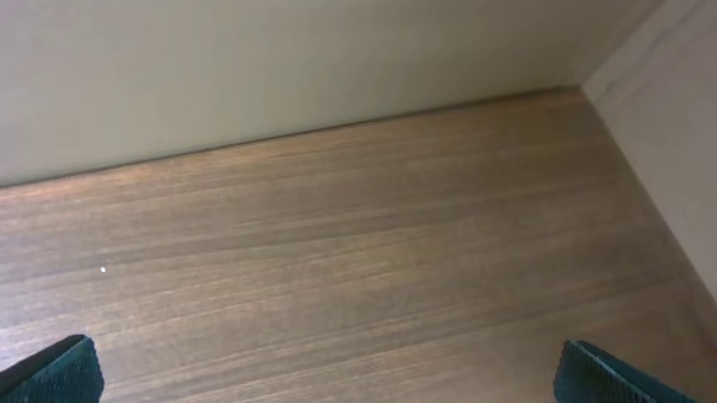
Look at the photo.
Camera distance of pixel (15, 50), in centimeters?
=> about 31.2 cm
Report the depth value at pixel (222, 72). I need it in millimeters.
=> about 402 mm
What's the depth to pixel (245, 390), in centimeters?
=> about 41.2 cm
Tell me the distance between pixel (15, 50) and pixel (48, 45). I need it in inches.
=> about 0.9 in
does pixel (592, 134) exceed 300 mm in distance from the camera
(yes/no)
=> yes
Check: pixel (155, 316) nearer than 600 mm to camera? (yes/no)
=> yes
